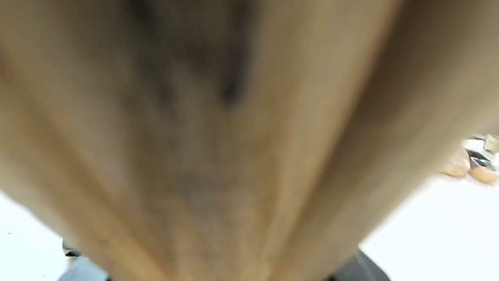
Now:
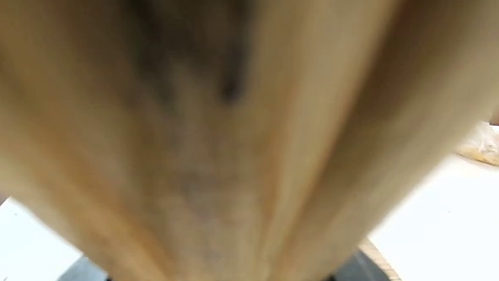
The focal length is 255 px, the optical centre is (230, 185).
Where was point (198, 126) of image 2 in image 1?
moved
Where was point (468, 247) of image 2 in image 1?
[447, 266]
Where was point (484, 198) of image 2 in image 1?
[455, 212]
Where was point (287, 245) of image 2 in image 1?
moved
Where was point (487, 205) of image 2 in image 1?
[460, 219]
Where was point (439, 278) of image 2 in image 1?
out of view
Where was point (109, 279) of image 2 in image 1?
on the gripper
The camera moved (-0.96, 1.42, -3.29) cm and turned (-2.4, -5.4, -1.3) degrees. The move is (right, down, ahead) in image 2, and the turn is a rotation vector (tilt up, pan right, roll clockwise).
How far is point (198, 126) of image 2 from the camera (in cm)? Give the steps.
Match in image 1: it moved, so can't triangulate
Estimated depth ≈ 4.0 cm
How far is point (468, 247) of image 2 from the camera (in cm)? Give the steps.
Match in image 1: (447, 266)
Lens distortion: small
Without the rotation = (447, 266) rotated by (2.4, 5.4, 1.3) degrees = (487, 267)
Disparity in y = 267 - 247 = 20 px
Pixels from centre = 267 - 185 = 82 px
Depth = (focal length × move down - pixels from centre × move ahead) / disparity = (255 × 1.42 - 82 × (-3.29)) / 20 = (362.1 - (-269.78)) / 20 = 631.88 / 20 = 31.6 cm
